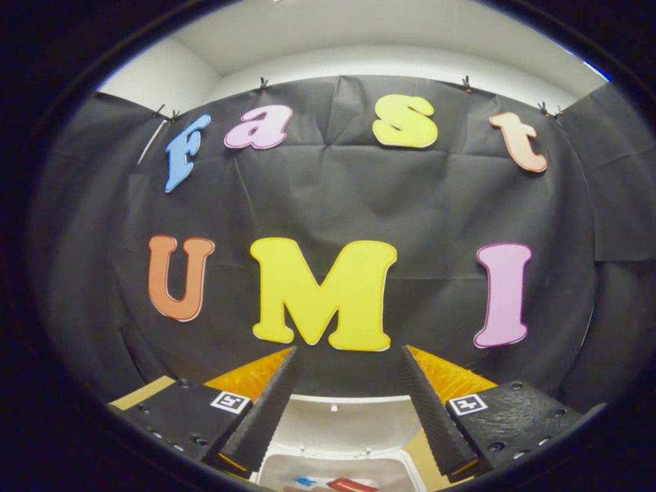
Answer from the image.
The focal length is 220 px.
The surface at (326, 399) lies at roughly 45.1 cm from the camera.
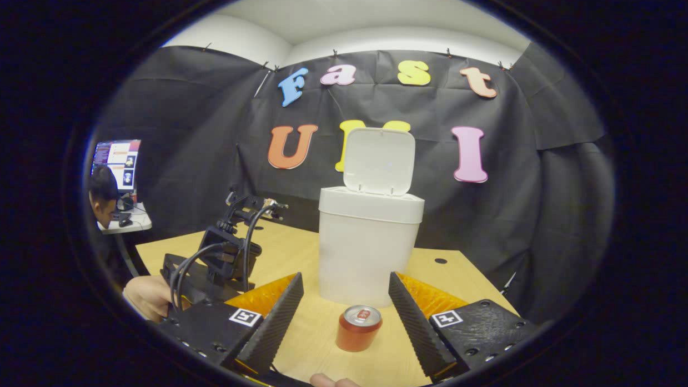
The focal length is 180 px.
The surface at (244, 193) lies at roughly 101.5 cm from the camera.
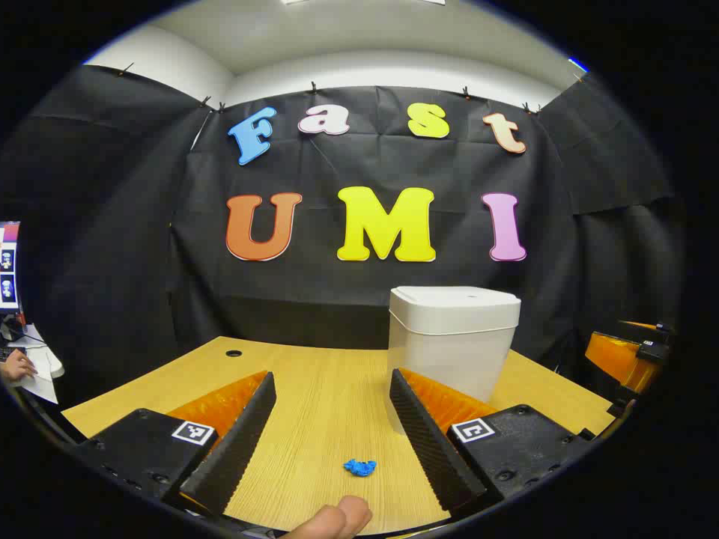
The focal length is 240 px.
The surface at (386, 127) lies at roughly 85.3 cm from the camera.
